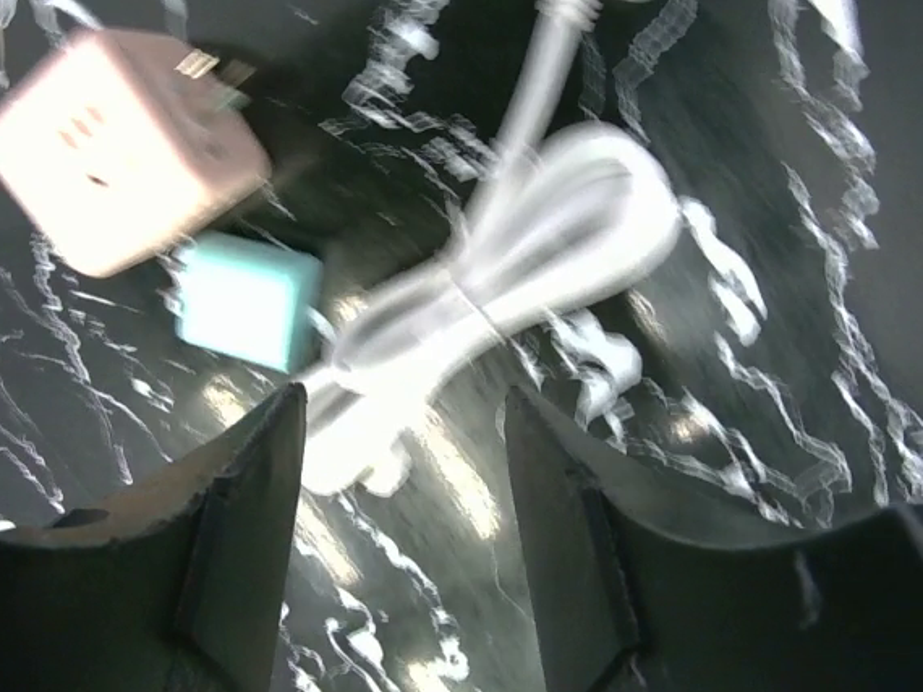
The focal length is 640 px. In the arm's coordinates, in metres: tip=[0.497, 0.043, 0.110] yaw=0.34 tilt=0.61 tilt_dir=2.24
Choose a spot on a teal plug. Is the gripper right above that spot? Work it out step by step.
Teal plug: at (248, 292)
Going straight down, the gripper lands at: (447, 317)
Error right in the image ~ -0.072 m
Error up in the image ~ 0.003 m
Image right, in the arm's axes = (cos(yaw), sin(yaw)) = (cos(0.34), sin(0.34)) = (0.943, 0.333)
Image up, in the arm's axes = (-sin(yaw), cos(yaw)) = (-0.333, 0.943)
Move = error right * image right + error up * image up = -0.072 * (0.943, 0.333) + 0.003 * (-0.333, 0.943) = (-0.069, -0.021) m
Target = tip + move = (0.497, 0.043) + (-0.069, -0.021) = (0.428, 0.022) m
Distance to move = sqrt((-0.069)**2 + (-0.021)**2) = 0.072 m
Lined up (within 0.02 m)? 0.072 >= 0.02, so no
